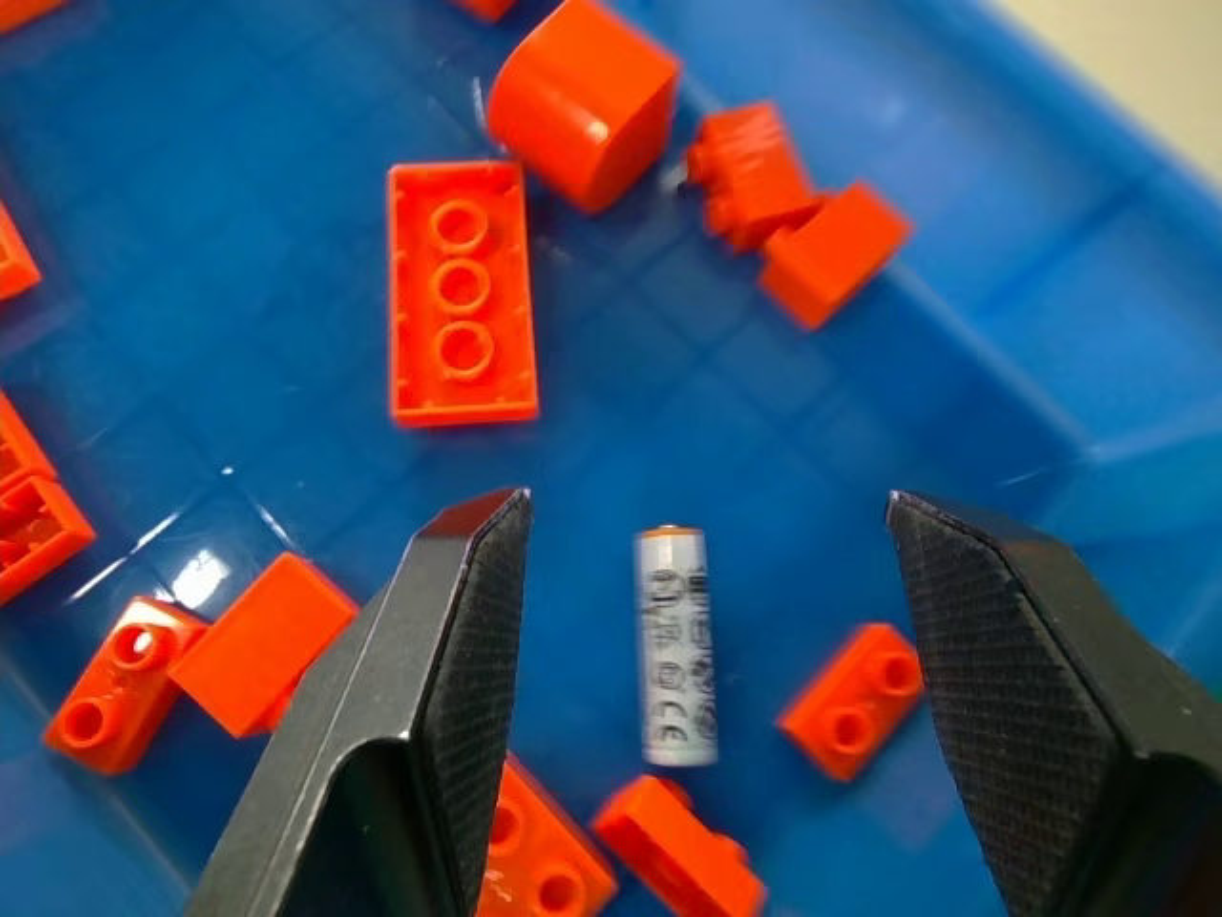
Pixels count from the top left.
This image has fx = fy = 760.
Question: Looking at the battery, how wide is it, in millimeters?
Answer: 14 millimetres

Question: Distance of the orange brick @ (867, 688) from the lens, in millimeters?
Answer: 152 millimetres

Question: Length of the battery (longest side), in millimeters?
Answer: 47 millimetres

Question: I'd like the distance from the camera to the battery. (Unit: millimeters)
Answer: 155 millimetres

